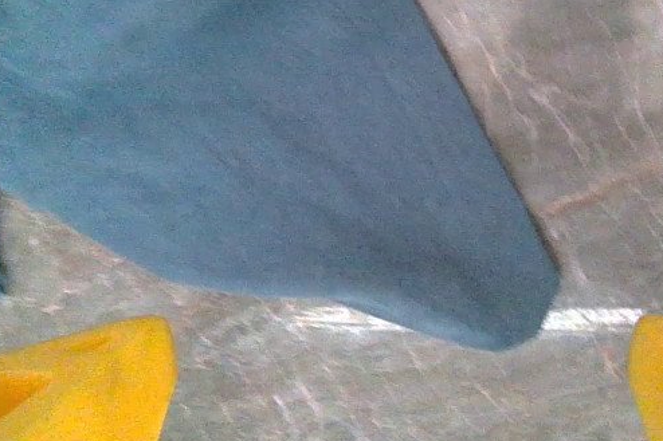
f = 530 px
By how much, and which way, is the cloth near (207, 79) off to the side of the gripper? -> 6.5 cm left.
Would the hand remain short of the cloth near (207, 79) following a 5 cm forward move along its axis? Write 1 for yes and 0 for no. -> 1
